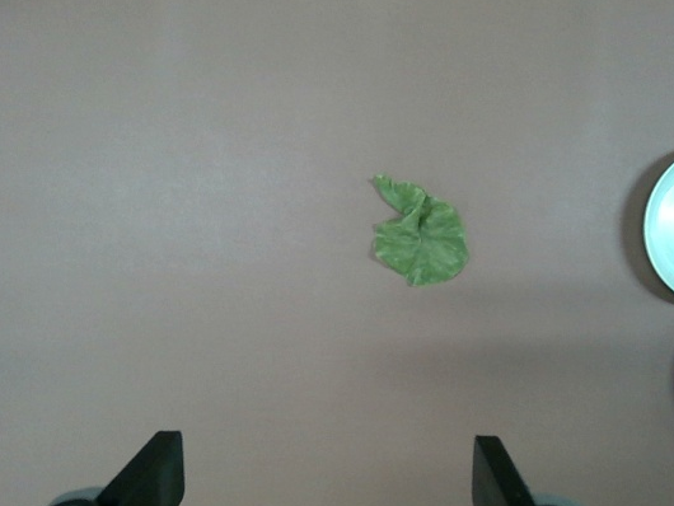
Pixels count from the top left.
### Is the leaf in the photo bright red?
No, the leaf is green.

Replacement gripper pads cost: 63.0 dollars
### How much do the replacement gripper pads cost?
The replacement gripper pads cost 63.0 dollars.

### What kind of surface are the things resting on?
A plain, smooth greyish-beige surface

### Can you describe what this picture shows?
A single green leaf lies on a plain surface, with part of a pale round object at the right edge and two dark gripper fingers at the bottom.

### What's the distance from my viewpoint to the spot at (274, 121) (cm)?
60.2 centimetres

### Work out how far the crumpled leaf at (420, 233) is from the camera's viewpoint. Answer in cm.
59.1 centimetres

